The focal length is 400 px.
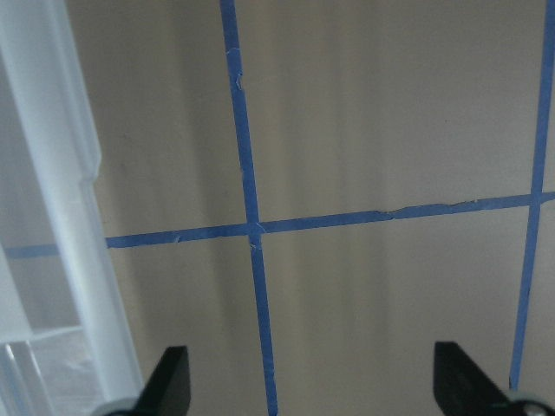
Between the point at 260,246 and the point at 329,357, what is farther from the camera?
the point at 329,357

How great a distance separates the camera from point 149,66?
28.6cm

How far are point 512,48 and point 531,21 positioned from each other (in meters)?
0.022

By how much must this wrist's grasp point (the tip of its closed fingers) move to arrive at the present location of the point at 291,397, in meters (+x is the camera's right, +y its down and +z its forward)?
(0.000, 0.124, 0.227)

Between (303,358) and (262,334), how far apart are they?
4.8 cm

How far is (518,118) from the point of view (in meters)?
0.318

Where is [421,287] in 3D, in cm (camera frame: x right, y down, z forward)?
(12.7, 7.1, 36.0)

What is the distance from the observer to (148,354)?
14.15 inches

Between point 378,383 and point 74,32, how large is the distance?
39.1 centimetres

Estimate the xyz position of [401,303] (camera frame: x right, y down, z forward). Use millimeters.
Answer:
(110, 86, 363)

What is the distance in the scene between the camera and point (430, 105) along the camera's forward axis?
1.017 feet

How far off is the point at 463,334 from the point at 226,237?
0.793 ft

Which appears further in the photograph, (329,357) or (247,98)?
(329,357)

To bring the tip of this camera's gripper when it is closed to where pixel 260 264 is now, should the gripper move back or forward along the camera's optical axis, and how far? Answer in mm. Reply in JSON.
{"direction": "forward", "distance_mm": 181}

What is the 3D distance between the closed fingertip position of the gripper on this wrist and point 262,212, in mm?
177

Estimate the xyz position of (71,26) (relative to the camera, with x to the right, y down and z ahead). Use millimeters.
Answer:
(-142, -124, 274)

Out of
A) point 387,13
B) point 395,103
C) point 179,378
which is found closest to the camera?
point 179,378

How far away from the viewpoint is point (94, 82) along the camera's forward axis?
0.287 meters

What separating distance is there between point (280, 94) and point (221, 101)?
44 mm

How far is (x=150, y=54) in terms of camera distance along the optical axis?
0.931ft

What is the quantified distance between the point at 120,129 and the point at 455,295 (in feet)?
1.036

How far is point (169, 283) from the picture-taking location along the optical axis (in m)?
0.340

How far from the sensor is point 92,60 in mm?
282

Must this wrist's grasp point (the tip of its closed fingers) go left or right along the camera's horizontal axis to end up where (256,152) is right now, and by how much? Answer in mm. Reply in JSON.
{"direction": "left", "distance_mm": 30}

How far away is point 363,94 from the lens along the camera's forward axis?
304 millimetres

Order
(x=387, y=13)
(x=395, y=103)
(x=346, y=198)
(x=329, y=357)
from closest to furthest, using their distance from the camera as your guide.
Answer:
(x=387, y=13) < (x=395, y=103) < (x=346, y=198) < (x=329, y=357)

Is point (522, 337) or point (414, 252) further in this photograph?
point (522, 337)
